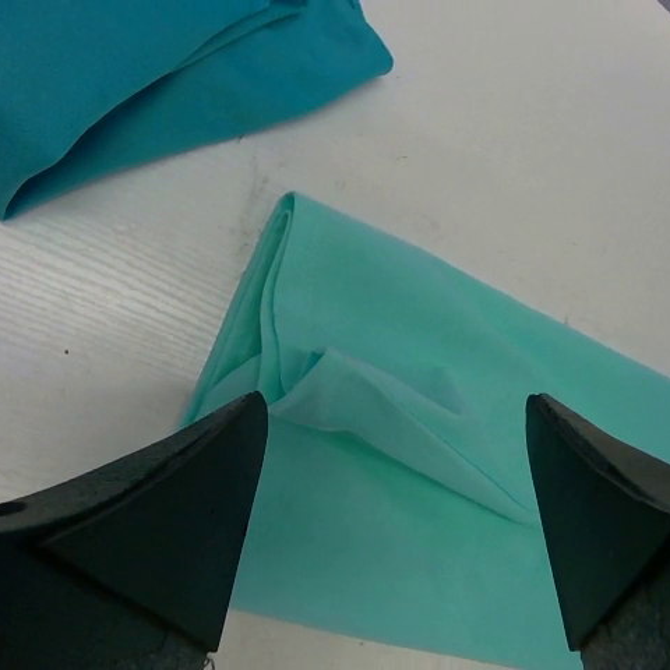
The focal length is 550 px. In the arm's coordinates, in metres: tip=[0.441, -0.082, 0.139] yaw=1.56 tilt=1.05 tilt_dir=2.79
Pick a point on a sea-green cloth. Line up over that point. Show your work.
Sea-green cloth: at (395, 533)
Spot straight below the gripper: (283, 393)
Gap right in the image ≈ 0.062 m
Gap up in the image ≈ -0.072 m
Image right, in the arm's axes = (cos(yaw), sin(yaw)) = (cos(1.56), sin(1.56)) = (0.011, 1.000)
Image up, in the arm's axes = (-sin(yaw), cos(yaw)) = (-1.000, 0.011)
Move = gap right · image right + gap up · image up = 0.062 · (0.011, 1.000) + (-0.072) · (-1.000, 0.011) = (0.073, 0.061) m
Target = tip + move = (0.441, -0.082) + (0.073, 0.061) = (0.514, -0.021) m
Length of the move = √(0.073² + 0.061²) = 0.095 m
Lined up before moving (within 0.02 m)? 0.095 ≥ 0.02, so no
